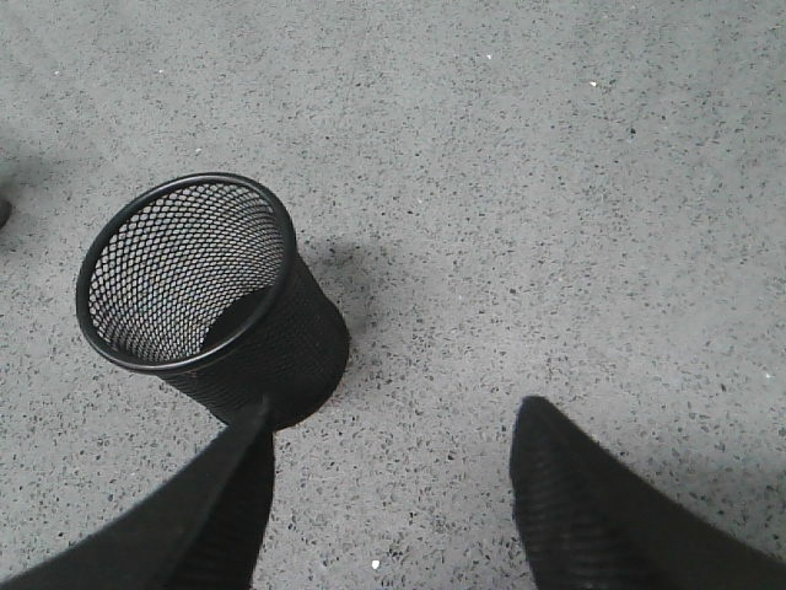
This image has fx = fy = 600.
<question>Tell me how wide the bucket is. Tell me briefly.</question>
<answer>About 8.4 cm across.</answer>
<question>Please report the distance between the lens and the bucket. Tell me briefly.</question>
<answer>31.1 cm, roughly.</answer>
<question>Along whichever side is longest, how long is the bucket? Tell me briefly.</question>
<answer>Best guess, 12.4 cm.</answer>
